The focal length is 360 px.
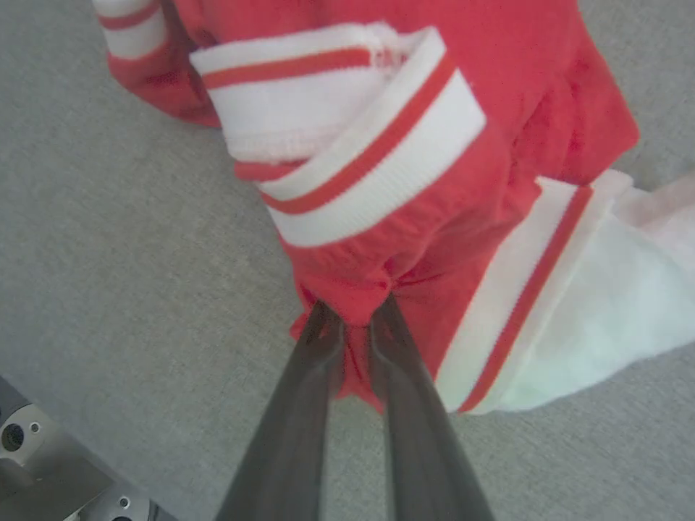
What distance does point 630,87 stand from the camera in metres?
0.138

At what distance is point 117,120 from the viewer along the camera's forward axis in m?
0.134

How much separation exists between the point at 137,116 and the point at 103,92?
18 millimetres

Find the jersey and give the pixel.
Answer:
(428,202)

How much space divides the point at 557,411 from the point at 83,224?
191 millimetres

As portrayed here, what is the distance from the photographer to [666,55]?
140 millimetres

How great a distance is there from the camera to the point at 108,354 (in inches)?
5.19

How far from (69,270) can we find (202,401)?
0.236 ft

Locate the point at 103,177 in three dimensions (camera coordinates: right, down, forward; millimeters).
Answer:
(-93, -32, 134)

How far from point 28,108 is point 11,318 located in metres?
0.083

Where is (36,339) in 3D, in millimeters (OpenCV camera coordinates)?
(-120, 31, 133)

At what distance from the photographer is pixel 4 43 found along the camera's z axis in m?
0.135

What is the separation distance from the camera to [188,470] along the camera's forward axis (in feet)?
0.423

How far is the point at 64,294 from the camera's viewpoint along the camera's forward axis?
133mm

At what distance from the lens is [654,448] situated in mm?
128
